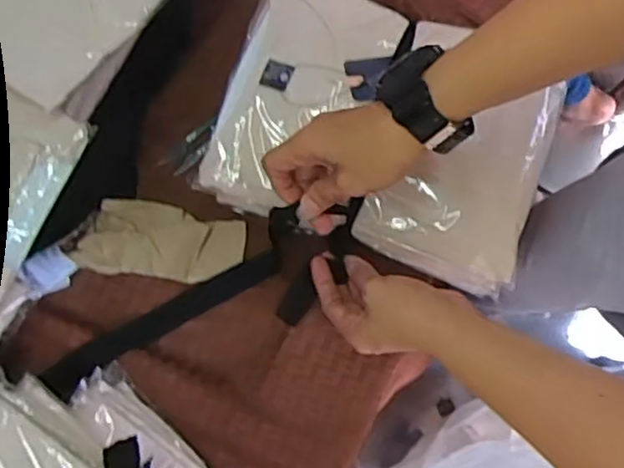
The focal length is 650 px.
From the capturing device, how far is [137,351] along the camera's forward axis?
1.893 ft

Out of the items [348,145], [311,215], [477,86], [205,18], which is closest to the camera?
[477,86]

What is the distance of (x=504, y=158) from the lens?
53.0 centimetres

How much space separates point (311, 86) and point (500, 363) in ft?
0.893

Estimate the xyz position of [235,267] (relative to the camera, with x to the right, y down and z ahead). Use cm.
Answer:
(-7.0, 3.0, 59.9)

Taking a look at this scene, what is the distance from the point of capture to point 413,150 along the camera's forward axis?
1.389ft

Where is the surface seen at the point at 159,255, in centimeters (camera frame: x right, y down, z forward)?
(-14.1, 2.0, 59.7)

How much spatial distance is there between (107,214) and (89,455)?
0.789 ft

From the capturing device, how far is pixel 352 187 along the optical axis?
1.474 feet

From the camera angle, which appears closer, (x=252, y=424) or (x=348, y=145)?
(x=348, y=145)

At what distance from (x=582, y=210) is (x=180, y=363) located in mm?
394

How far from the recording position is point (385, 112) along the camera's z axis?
0.415 m

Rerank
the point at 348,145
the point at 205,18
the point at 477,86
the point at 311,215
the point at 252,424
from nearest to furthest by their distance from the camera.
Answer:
the point at 477,86, the point at 348,145, the point at 311,215, the point at 252,424, the point at 205,18

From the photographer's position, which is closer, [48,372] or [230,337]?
[48,372]

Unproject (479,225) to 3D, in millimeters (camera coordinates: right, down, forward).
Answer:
(135, -7, 524)

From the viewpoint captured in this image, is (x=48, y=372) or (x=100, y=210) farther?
(x=100, y=210)

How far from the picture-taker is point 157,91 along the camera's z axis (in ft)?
2.071

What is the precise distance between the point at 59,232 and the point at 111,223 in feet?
0.149

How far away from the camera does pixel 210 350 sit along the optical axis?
58.6cm

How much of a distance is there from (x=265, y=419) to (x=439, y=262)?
0.204 m

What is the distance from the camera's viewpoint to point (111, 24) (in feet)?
1.657

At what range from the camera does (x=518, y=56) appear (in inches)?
14.60

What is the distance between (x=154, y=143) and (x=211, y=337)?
0.636 feet
